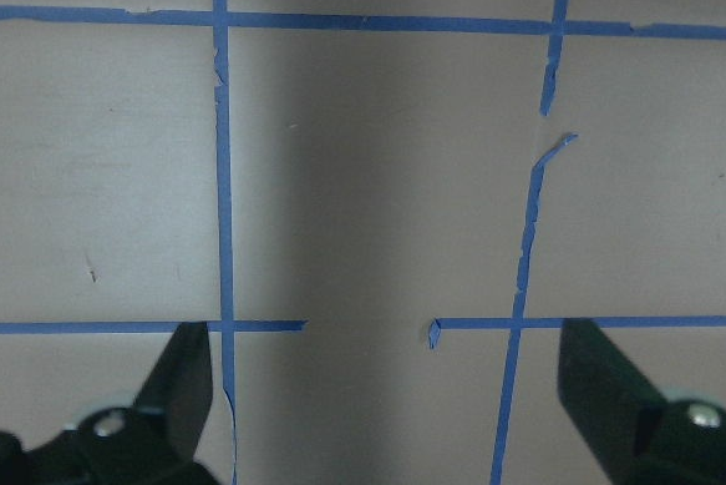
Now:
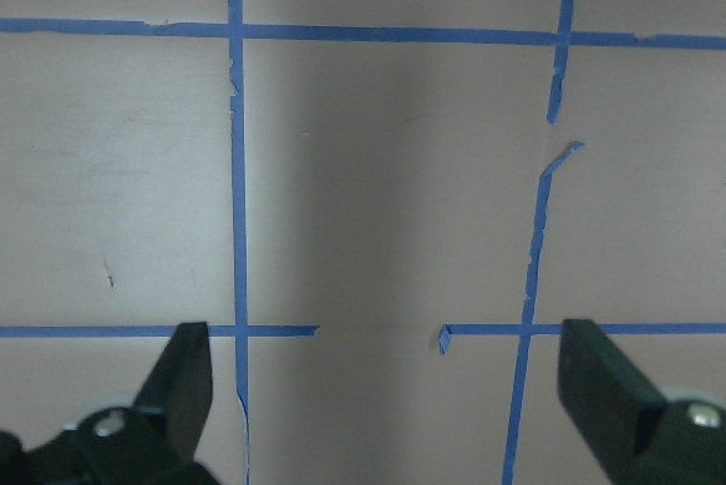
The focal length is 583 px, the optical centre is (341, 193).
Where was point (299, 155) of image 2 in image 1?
[286, 147]
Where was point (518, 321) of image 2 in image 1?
[509, 314]
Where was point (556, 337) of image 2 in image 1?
[546, 331]
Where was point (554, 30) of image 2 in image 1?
[548, 19]
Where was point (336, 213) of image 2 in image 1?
[325, 207]
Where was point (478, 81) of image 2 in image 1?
[470, 72]
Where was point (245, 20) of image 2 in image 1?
[230, 8]
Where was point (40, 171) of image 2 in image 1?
[18, 163]
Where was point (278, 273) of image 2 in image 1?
[265, 268]
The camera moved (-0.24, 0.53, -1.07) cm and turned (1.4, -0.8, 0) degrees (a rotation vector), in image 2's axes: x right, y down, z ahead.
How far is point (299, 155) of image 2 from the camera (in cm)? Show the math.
Match in image 1: (286, 147)
Lens distortion: small
Without the rotation = (286, 147) rotated by (-1.4, 0.8, 0) degrees = (294, 161)
Disparity in y = 161 − 155 = 6 px, too small to triangulate
Estimated depth ≈ 44.0 cm
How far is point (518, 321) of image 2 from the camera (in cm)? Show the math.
Match in image 1: (509, 314)
Lens distortion: small
Without the rotation = (509, 314) rotated by (-1.4, 0.8, 0) degrees = (519, 329)
Disparity in y = 329 − 321 = 8 px, too small to triangulate
Estimated depth ≈ 49.0 cm
